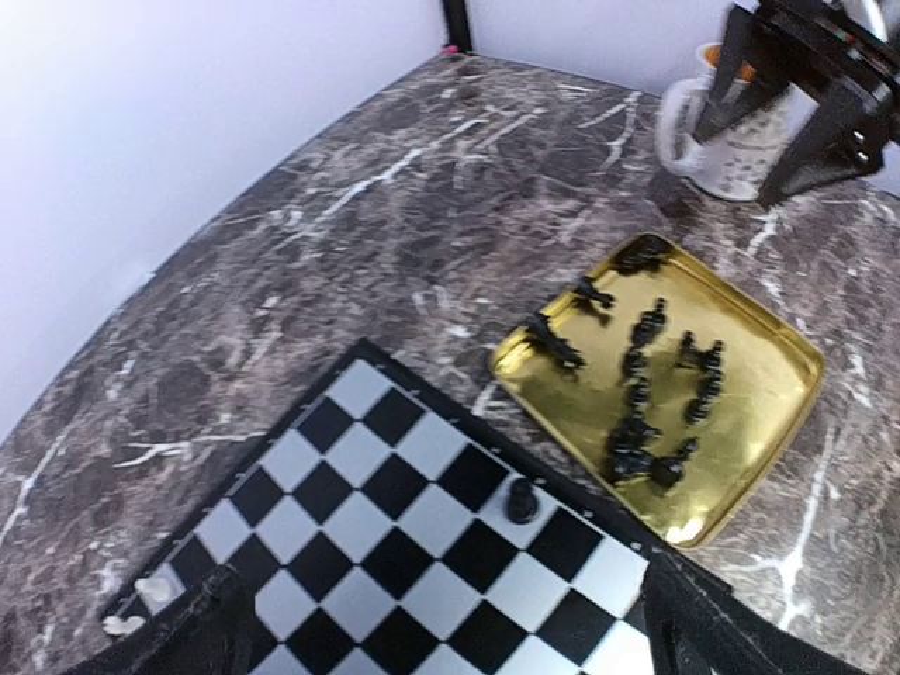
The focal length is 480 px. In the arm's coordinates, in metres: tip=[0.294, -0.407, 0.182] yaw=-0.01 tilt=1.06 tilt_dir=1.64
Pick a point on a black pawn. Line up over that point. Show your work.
Black pawn: pixel (521, 502)
Going straight down, the gripper lands at: (494, 623)
Gap right in the picture ~ 0.017 m
Gap up in the picture ~ 0.063 m
Picture right, in the arm's axes = (cos(yaw), sin(yaw)) = (cos(-0.01), sin(-0.01)) = (1.000, -0.010)
Picture up, in the arm's axes = (-sin(yaw), cos(yaw)) = (0.010, 1.000)
Move = gap right * picture right + gap up * picture up = 0.017 * (1.000, -0.010) + 0.063 * (0.010, 1.000) = (0.018, 0.063) m
Goal = tip + move = (0.294, -0.407) + (0.018, 0.063) = (0.312, -0.344) m
Distance to move = sqrt(0.018**2 + 0.063**2) = 0.066 m
Lined up before moving (within 0.02 m)? 0.066 >= 0.02, so no
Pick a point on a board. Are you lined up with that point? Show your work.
Board: pixel (376, 547)
Going straight down, the gripper lands at: (494, 623)
Gap right in the picture ~ -0.062 m
Gap up in the picture ~ 0.042 m
Picture right, in the arm's axes = (cos(yaw), sin(yaw)) = (cos(-0.01), sin(-0.01)) = (1.000, -0.010)
Picture up, in the arm's axes = (-sin(yaw), cos(yaw)) = (0.010, 1.000)
Move = gap right * picture right + gap up * picture up = -0.062 * (1.000, -0.010) + 0.042 * (0.010, 1.000) = (-0.062, 0.043) m
Goal = tip + move = (0.294, -0.407) + (-0.062, 0.043) = (0.232, -0.364) m
Distance to move = sqrt((-0.062)**2 + 0.043**2) = 0.075 m
Lined up (within 0.02 m)? 0.075 >= 0.02, so no
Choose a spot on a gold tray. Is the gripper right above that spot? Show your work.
Gold tray: pixel (774, 369)
Going straight down, the gripper lands at: (494, 623)
Gap right in the picture ~ 0.200 m
Gap up in the picture ~ 0.130 m
Picture right, in the arm's axes = (cos(yaw), sin(yaw)) = (cos(-0.01), sin(-0.01)) = (1.000, -0.010)
Picture up, in the arm's axes = (-sin(yaw), cos(yaw)) = (0.010, 1.000)
Move = gap right * picture right + gap up * picture up = 0.200 * (1.000, -0.010) + 0.130 * (0.010, 1.000) = (0.201, 0.128) m
Goal = tip + move = (0.294, -0.407) + (0.201, 0.128) = (0.495, -0.279) m
Distance to move = sqrt(0.201**2 + 0.128**2) = 0.238 m
Lined up (within 0.02 m)? 0.238 >= 0.02, so no
